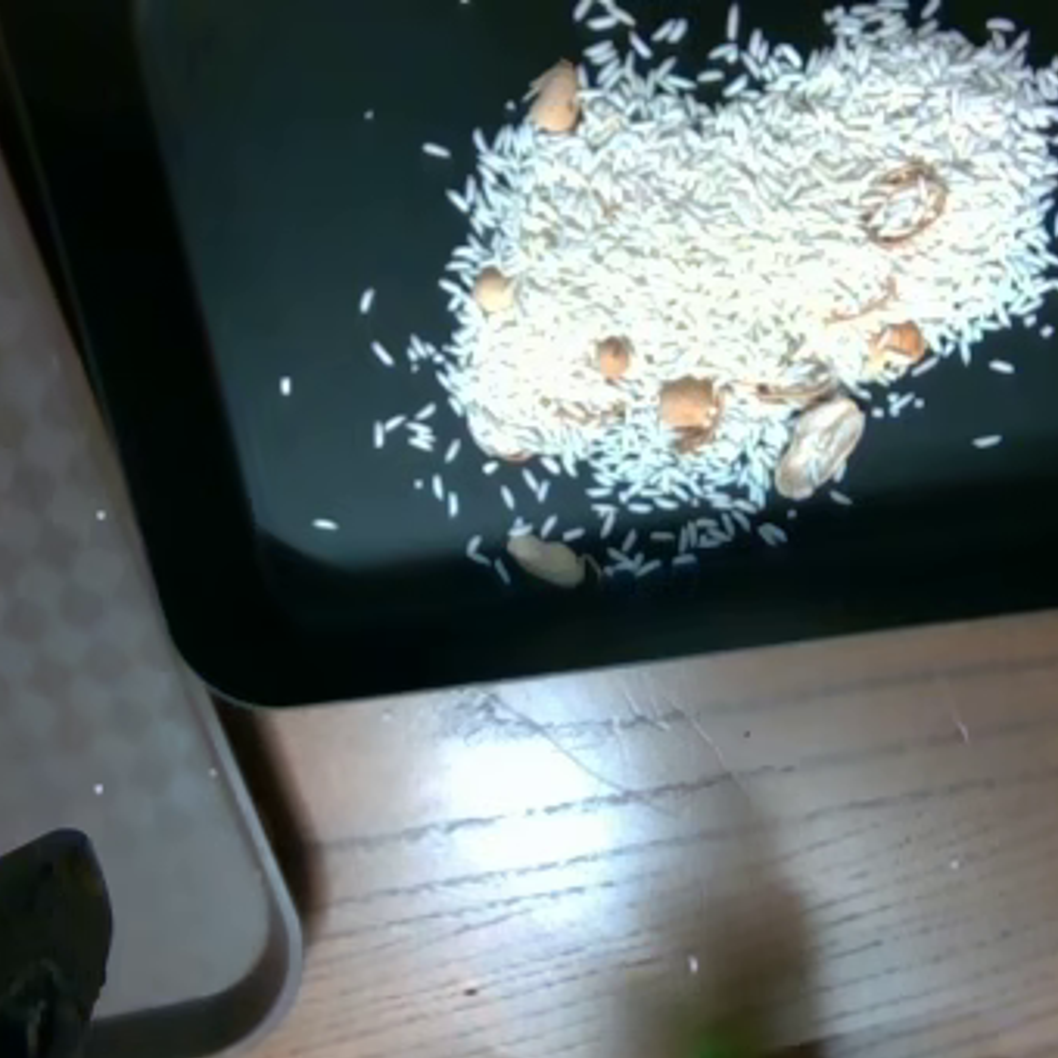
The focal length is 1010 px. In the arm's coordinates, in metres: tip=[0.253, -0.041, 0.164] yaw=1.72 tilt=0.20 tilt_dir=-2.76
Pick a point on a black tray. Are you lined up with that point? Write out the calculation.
Black tray: at (238, 203)
Spot straight below the gripper: (627, 536)
Error right in the picture ~ -0.097 m
Error up in the picture ~ 0.083 m
Picture right, in the arm's axes = (cos(yaw), sin(yaw)) = (cos(1.72), sin(1.72)) = (-0.149, 0.989)
Picture up, in the arm's axes = (-sin(yaw), cos(yaw)) = (-0.989, -0.149)
Move = error right * picture right + error up * picture up = -0.097 * (-0.149, 0.989) + 0.083 * (-0.989, -0.149) = (-0.068, -0.108) m
Goal = tip + move = (0.253, -0.041) + (-0.068, -0.108) = (0.185, -0.149) m
Length of the move = sqrt((-0.068)**2 + (-0.108)**2) = 0.128 m
Lined up (within 0.02 m)? 0.128 >= 0.02, so no
